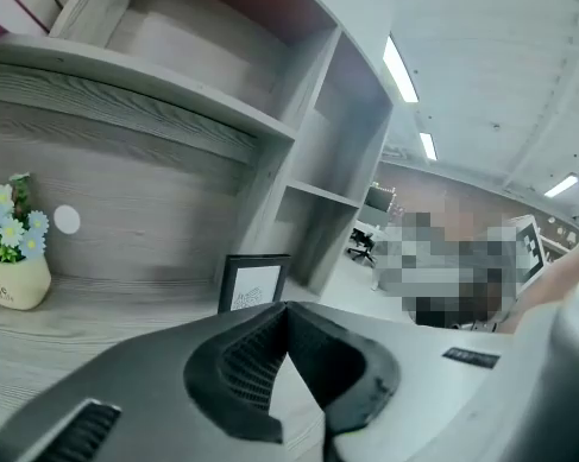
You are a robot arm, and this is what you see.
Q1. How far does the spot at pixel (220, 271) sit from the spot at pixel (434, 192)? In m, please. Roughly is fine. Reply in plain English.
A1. The spot at pixel (220, 271) lies at a distance from the spot at pixel (434, 192) of about 5.2 m.

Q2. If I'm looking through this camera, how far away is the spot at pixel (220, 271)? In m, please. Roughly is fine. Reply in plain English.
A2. From the viewpoint of this photo, the spot at pixel (220, 271) is 0.4 m away.

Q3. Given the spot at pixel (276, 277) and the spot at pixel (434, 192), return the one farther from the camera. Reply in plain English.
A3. Ranking the spot at pixel (276, 277) and the spot at pixel (434, 192) by depth, the farther comes out as the spot at pixel (434, 192).

